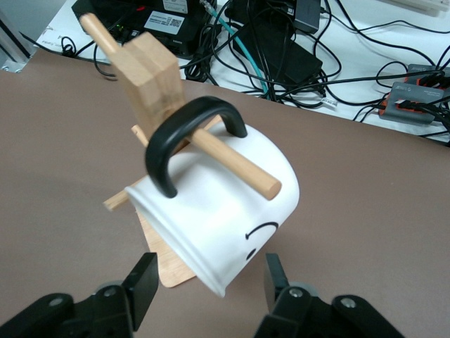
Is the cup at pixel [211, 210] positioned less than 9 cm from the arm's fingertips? yep
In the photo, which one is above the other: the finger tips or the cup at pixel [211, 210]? the cup at pixel [211, 210]
